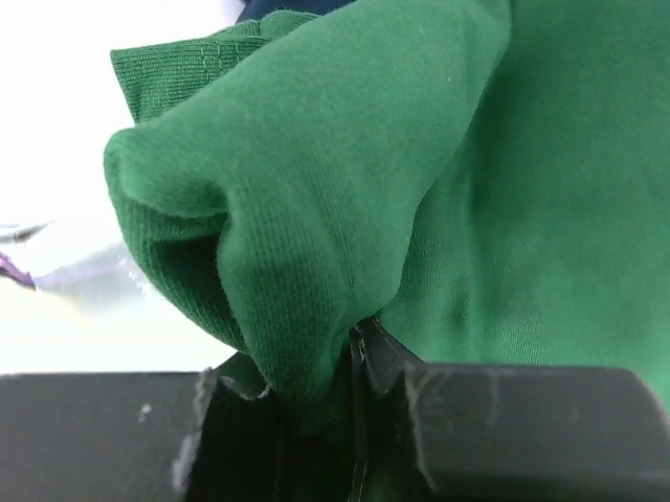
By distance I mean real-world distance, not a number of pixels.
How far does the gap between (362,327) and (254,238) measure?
0.043 metres

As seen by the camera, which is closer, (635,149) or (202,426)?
(202,426)

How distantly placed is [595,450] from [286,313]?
6.2cm

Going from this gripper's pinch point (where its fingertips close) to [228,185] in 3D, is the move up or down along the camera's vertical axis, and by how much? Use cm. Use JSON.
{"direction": "up", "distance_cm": 3.2}

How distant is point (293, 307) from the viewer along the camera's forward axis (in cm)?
8.5

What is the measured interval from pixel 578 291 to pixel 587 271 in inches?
0.40

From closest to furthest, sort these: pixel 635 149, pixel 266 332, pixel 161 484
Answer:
pixel 161 484, pixel 266 332, pixel 635 149

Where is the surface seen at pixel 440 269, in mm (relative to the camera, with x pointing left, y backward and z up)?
(-47, -187, -7)

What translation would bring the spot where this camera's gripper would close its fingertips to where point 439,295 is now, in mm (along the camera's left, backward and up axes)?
(-51, -39, -1)

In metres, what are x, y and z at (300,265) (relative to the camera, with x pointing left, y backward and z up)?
(0.007, -0.085, -0.002)

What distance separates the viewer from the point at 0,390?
0.033m

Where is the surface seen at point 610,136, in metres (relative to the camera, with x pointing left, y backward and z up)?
(-0.120, -0.177, 0.051)

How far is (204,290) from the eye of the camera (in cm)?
9.2

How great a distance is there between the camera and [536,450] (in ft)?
0.100

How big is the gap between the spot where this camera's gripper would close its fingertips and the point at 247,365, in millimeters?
64

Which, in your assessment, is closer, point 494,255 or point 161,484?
point 161,484

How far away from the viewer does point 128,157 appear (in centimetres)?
7.6

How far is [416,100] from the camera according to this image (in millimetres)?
127

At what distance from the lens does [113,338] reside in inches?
17.14

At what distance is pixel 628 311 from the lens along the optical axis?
0.611ft

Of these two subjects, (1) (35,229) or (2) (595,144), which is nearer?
(2) (595,144)

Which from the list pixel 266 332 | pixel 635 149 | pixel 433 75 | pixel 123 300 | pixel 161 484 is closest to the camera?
pixel 161 484

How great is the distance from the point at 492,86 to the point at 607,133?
2.14 inches

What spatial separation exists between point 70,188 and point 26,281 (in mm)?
139

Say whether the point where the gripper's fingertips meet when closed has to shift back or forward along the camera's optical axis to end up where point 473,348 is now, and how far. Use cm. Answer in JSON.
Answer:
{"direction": "forward", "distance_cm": 3.8}

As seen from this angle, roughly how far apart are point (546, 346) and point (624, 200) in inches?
2.89

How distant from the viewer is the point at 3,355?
1.578 feet
